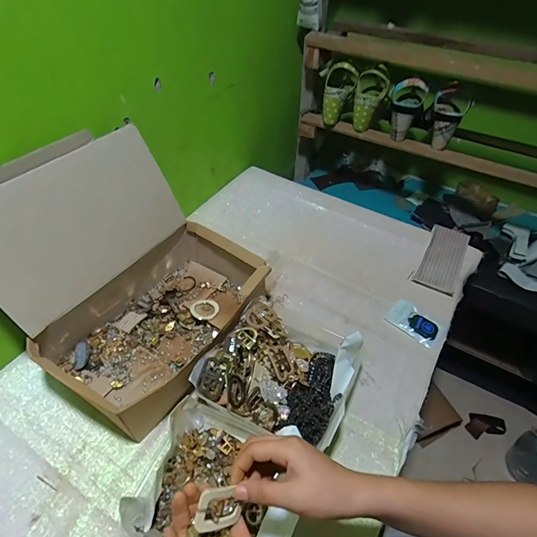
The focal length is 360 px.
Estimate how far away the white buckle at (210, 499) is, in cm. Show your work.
Opposite edges: (196, 509), (241, 509)
Actual size parallel to the image plane: about 4.1 cm
Size in the image = 241 - 196 = 45 px
Distance from the camera = focal length * actual size / size in the image = 360 * 4.1 / 45 = 32.8 cm
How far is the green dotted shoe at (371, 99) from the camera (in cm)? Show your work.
Opposite edges: (378, 66), (361, 132)
Actual size parallel to the image plane: about 17.4 cm
Size in the image = sqrt((378 - 361)^2 + (132 - 66)^2) = 68 px
Distance from the camera = focal length * actual size / size in the image = 360 * 17.4 / 68 = 92.1 cm
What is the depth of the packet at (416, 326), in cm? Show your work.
Opposite edges: (391, 307), (437, 337)
Actual size parallel to the image plane: about 10.3 cm
Size in the image = sqrt((437 - 391)^2 + (337 - 307)^2) = 55 px
Distance from the camera = focal length * actual size / size in the image = 360 * 10.3 / 55 = 67.4 cm
